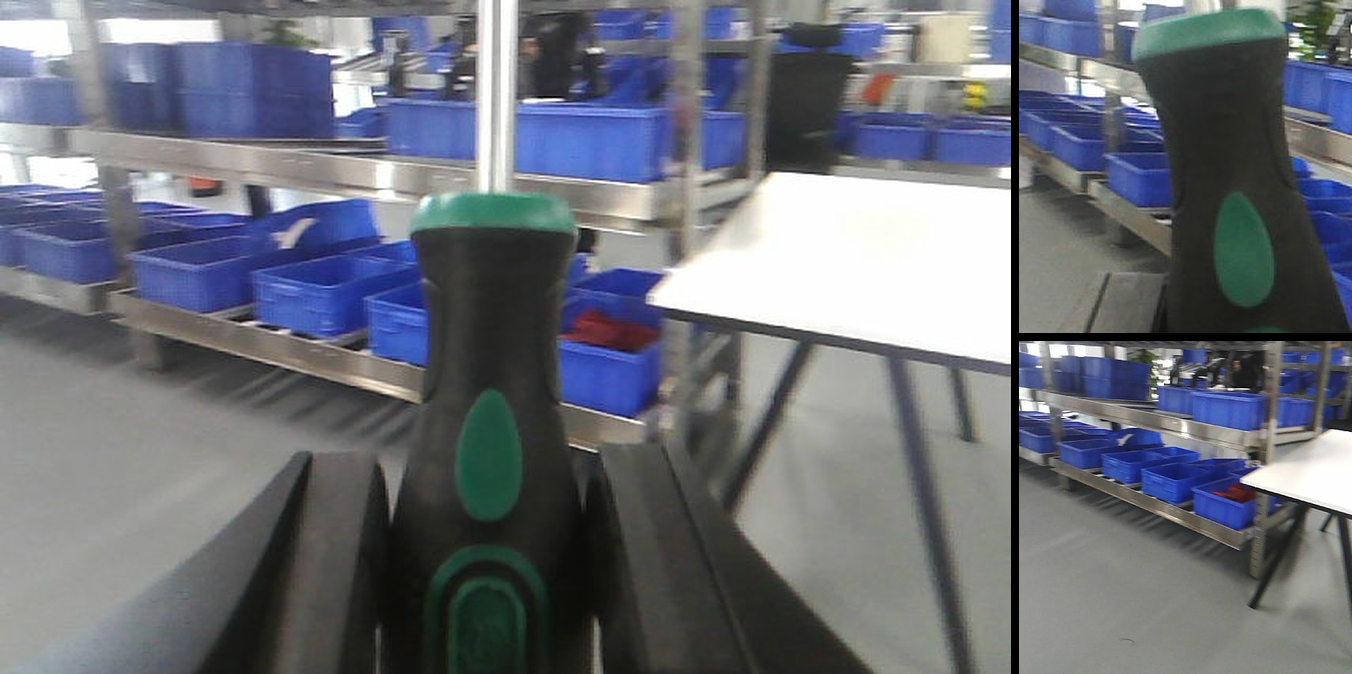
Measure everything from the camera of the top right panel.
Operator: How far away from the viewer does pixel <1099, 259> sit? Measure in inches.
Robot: 118.3 in
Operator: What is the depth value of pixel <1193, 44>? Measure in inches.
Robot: 3.9 in
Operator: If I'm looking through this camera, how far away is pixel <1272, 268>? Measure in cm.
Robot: 9.9 cm
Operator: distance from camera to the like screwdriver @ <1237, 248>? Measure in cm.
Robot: 10.0 cm
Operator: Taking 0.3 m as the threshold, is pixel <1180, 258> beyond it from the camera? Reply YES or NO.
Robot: NO
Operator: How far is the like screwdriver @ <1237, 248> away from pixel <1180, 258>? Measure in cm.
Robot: 1.0 cm
